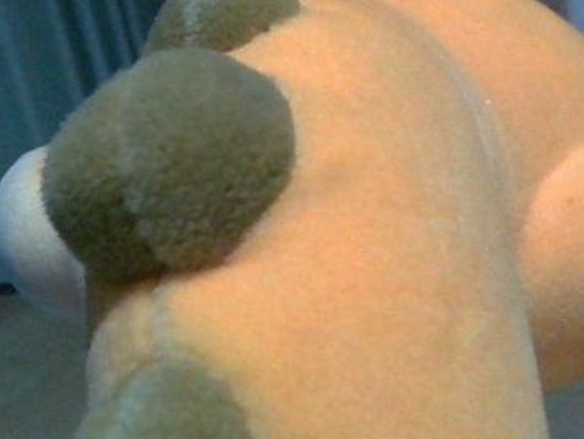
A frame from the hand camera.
- What's the range from the camera to the orange-yellow plush toy at pixel 388,286? In m, please.
= 0.068
- Tell me the distance between the orange-yellow plush toy at pixel 388,286 and pixel 263,53. In m, please.
= 0.033
- What distance is pixel 75,246 from the camera at? In m, please.
= 0.064
